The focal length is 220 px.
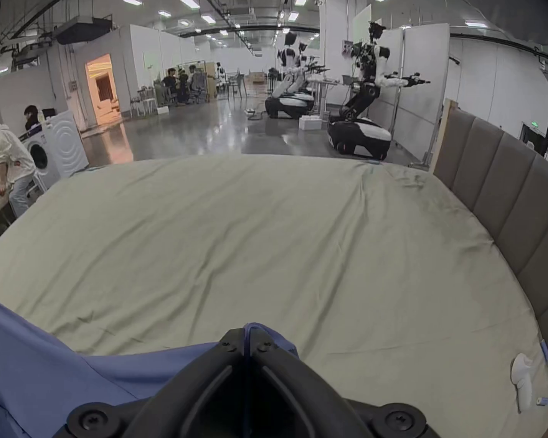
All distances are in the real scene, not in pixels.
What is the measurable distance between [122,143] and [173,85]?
3.651 metres

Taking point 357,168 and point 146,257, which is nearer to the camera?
point 146,257

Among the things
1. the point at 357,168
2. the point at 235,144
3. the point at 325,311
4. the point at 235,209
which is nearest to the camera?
the point at 325,311

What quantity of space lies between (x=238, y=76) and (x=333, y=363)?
7.430 meters

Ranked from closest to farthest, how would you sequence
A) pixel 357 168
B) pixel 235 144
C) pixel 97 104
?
pixel 357 168 < pixel 235 144 < pixel 97 104

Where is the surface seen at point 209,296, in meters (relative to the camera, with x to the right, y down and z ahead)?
(-0.108, 0.132, 0.344)

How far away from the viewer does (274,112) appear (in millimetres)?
3550

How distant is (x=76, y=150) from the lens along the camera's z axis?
1916mm

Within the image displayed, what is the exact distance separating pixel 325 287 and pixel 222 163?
62.4 cm

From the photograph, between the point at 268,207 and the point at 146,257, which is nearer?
the point at 146,257

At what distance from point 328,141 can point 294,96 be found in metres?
1.668

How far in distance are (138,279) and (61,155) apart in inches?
106.44

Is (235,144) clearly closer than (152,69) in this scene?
Yes

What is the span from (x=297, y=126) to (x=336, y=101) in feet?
8.371

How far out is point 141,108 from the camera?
5039 millimetres

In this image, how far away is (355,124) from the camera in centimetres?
212.0

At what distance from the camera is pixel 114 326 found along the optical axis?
0.269 metres

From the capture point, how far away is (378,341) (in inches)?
11.32

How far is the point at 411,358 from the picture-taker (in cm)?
26.0

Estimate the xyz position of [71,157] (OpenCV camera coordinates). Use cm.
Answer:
(-243.8, -85.4, 183.3)

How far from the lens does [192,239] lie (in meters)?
0.457

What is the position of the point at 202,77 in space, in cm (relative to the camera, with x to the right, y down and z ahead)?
(-198.6, -430.5, 547.2)

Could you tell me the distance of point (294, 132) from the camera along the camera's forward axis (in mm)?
2963
